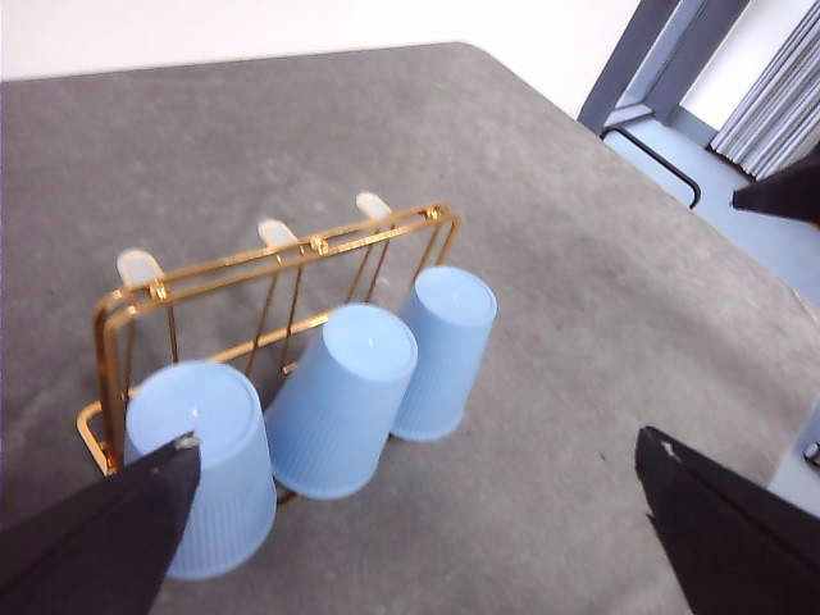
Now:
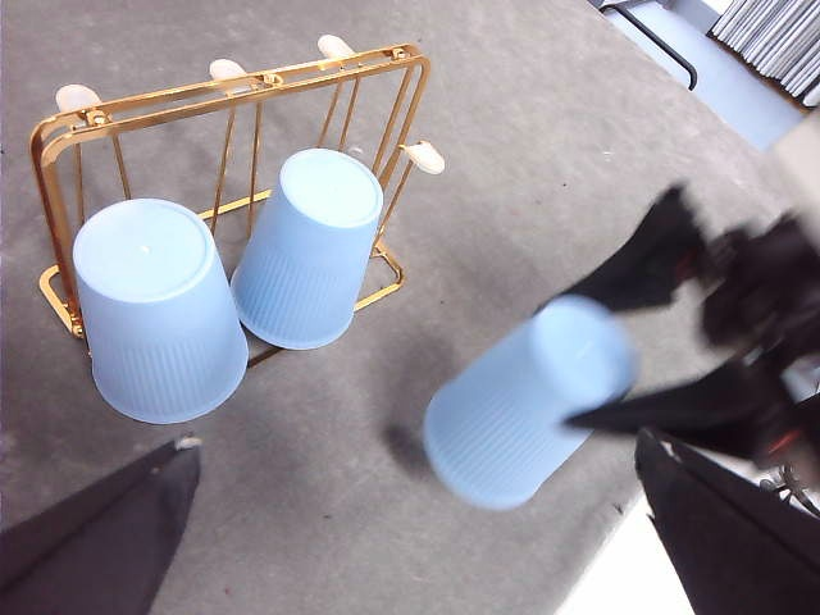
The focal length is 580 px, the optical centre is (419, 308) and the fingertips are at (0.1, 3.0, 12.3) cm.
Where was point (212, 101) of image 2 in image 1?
[264, 269]
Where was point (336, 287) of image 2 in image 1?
[370, 435]
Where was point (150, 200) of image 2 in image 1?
[201, 362]
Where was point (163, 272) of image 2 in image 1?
[212, 437]
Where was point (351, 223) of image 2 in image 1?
[388, 376]
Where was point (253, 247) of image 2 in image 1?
[291, 395]
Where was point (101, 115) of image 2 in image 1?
[163, 287]
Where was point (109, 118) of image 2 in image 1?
[170, 290]
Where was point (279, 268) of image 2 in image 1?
[317, 418]
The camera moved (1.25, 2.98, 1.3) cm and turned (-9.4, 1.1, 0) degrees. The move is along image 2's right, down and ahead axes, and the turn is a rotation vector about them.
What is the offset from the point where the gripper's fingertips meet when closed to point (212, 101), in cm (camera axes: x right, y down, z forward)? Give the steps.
Same point in image 1: (264, 269)
Lens distortion: small
Without the rotation = (264, 269) rotated by (9.4, -1.1, 0) degrees = (248, 171)
Disparity in y = 171 - 101 = 70 px
Pixels from centre = 171 - 308 = -137 px
Depth = (focal length * move down - pixels from centre * move ahead) / disparity = (580 * 2.98 - (-137) * 1.3) / 70 = (1728.4 - (-178.1)) / 70 = 1906.5 / 70 = 27.2 cm
Right of the camera = (x - centre x) * depth / focal length = (212 - 419) * 27.2 / 580 = -9.7 cm
Down from the camera = (y - centre y) * depth / focal length = (101 - 308) * 27.2 / 580 = -9.7 cm
Offset = (right, down, depth) - fingertips = (-9.7, -9.7, 27.2) - (0.1, 3.0, 12.3) = (-9.8, -12.7, 14.9) cm
Between the fingers? no
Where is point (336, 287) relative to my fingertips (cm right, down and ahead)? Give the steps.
Same point in image 1: (370, 435)
Lens distortion: small
Without the rotation = (370, 435) rotated by (9.4, -1.1, 0) degrees = (360, 338)
Disparity in y = 338 - 287 = 51 px
Pixels from centre = 338 - 308 = 30 px
Depth = (focal length * move down - pixels from centre * move ahead) / disparity = (580 * 2.98 - 30 * 1.3) / 51 = (1728.4 - 39) / 51 = 1689.4 / 51 = 33.1 cm
Right of the camera = (x - centre x) * depth / focal length = (336 - 419) * 33.1 / 580 = -4.7 cm
Down from the camera = (y - centre y) * depth / focal length = (287 - 308) * 33.1 / 580 = -1.2 cm
Offset = (right, down, depth) - fingertips = (-4.7, -1.2, 33.1) - (0.1, 3.0, 12.3) = (-4.8, -4.2, 20.8) cm
Between the fingers? no
